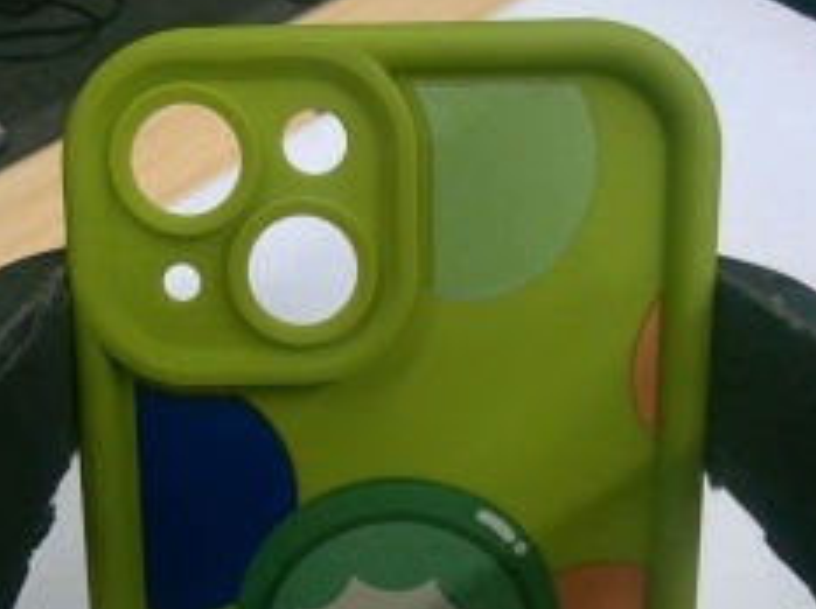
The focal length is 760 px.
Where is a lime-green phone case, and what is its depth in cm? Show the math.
Location: (393, 323)
Edge pixels: (78, 343), (705, 343)
Apparent size = 705 - 78 = 627 px
Real size: about 6.6 cm
Distance from the camera = focal length * real size / apparent size = 760 * 6.6 / 627 = 8.0 cm
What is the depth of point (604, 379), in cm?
8.0
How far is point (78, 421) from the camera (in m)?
0.08
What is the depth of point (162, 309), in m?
0.08
